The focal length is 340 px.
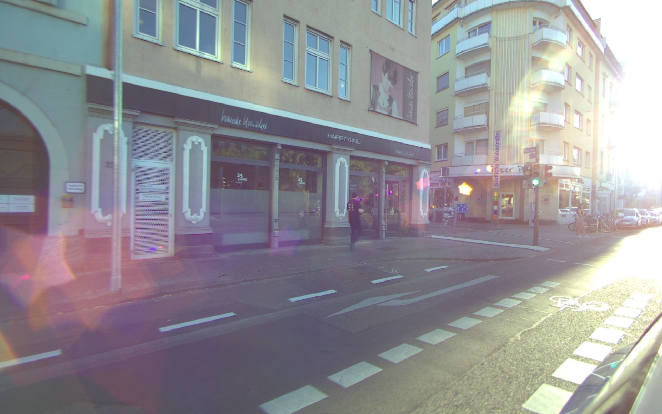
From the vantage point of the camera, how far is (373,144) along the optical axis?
12.6m

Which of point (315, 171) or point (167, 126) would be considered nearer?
point (167, 126)

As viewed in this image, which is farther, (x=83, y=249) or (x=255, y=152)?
(x=255, y=152)

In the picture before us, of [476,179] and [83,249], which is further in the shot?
[476,179]

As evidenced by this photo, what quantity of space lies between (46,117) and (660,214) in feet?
154

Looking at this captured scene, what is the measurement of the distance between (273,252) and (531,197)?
81.9 ft

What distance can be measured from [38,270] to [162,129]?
3668mm

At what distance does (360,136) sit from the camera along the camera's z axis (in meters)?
12.2

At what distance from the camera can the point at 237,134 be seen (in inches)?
359

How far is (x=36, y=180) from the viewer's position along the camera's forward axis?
666 centimetres

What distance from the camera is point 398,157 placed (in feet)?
45.0

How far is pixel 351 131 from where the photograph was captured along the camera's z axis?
463 inches

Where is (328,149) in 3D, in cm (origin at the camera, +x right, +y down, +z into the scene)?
(7, -170, 1142)

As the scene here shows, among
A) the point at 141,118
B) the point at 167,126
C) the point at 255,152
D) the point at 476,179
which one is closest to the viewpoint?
the point at 141,118

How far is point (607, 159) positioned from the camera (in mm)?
38165

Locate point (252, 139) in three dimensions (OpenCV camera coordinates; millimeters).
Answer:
(-2101, -1715, 9675)

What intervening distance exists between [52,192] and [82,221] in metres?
0.73

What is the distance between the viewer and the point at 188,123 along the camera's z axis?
26.9 feet

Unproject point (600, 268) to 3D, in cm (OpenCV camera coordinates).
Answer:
(669, 153, 838)

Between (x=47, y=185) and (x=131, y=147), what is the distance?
165 cm

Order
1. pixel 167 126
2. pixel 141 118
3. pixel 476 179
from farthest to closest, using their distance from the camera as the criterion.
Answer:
pixel 476 179 > pixel 167 126 > pixel 141 118

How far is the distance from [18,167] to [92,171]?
1.17 meters

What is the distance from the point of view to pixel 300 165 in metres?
10.9
